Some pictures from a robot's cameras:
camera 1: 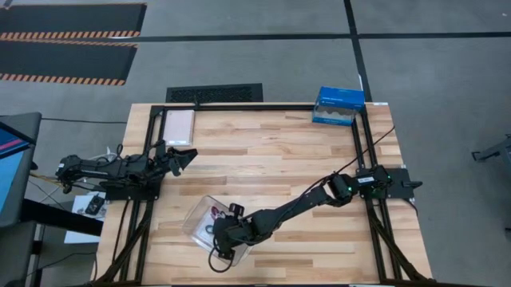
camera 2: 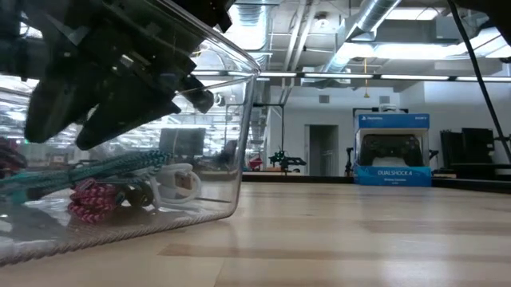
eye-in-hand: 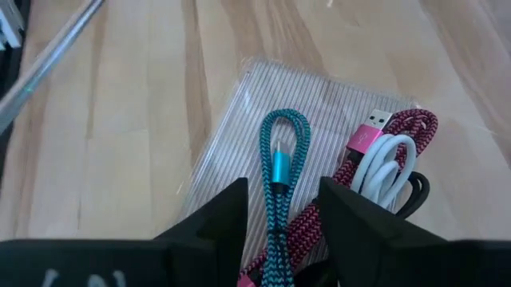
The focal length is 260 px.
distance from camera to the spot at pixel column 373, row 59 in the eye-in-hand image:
18.4 cm
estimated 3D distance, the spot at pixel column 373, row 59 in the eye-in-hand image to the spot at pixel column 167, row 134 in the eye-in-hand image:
15.5 cm
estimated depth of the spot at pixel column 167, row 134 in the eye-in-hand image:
17.4 cm
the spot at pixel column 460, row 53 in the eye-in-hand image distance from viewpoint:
18.0 cm
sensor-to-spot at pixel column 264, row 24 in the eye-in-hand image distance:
20.2 cm
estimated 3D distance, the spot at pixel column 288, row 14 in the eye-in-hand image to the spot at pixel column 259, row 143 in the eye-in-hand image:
11.2 cm
